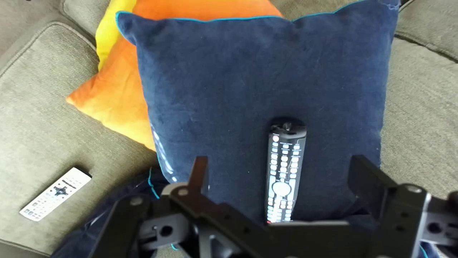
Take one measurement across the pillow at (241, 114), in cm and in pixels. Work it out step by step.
Real span ≈ 35.9 cm
Opposite edges: (150, 120), (383, 107)
Span in the image = sqrt((383 - 150)^2 + (120 - 107)^2) = 233 px
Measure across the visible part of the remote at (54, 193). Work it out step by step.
Real span ≈ 5.3 cm
Opposite edges: (49, 187), (62, 202)
Span in the image = sqrt((62 - 49)^2 + (202 - 187)^2) = 20 px
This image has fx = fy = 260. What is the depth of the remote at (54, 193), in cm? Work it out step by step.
Depth = focal length * real span / span in the image = 260 * 5.3 / 20 = 68.9 cm
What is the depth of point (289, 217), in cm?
41.2
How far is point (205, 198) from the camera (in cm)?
11.0
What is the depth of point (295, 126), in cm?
34.1
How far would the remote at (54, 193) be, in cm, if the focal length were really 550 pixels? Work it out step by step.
Depth = focal length * real span / span in the image = 550 * 5.3 / 20 = 145.8 cm
